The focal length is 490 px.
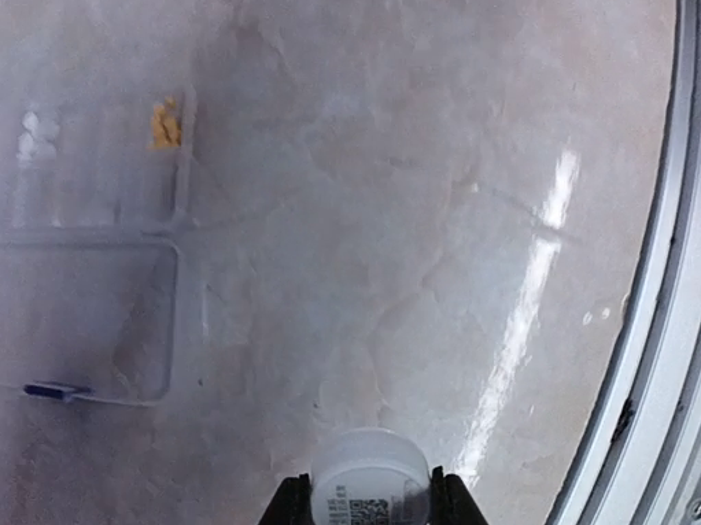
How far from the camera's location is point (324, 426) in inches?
7.37

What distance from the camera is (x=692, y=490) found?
174 millimetres

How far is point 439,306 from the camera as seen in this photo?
19.0 centimetres

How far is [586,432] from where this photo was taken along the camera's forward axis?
0.599 ft

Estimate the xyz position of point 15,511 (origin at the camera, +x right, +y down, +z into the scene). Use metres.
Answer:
(-0.174, 0.129, 0.186)

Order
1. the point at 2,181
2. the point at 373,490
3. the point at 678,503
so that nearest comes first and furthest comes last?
the point at 373,490 → the point at 678,503 → the point at 2,181

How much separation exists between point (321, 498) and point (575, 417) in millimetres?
144

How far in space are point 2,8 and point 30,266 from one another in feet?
0.551

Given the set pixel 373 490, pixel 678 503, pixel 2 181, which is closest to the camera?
pixel 373 490

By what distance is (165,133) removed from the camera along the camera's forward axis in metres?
0.200

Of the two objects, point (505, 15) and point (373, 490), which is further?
point (505, 15)

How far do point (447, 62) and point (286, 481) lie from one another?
0.181 meters

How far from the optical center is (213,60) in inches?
8.00

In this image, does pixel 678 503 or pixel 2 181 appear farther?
pixel 2 181

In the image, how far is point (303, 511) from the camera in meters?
0.079

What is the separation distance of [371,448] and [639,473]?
16.8 centimetres

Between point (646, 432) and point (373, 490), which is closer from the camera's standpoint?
point (373, 490)

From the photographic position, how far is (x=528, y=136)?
19.5 cm

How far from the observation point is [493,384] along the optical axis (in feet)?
0.611

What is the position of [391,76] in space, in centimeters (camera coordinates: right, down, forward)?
(1.8, -8.1, 20.0)

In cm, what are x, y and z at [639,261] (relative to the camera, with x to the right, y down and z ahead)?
(12.8, 0.0, 18.9)

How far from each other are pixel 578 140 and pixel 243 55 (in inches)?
6.11

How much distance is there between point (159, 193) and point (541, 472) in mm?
202
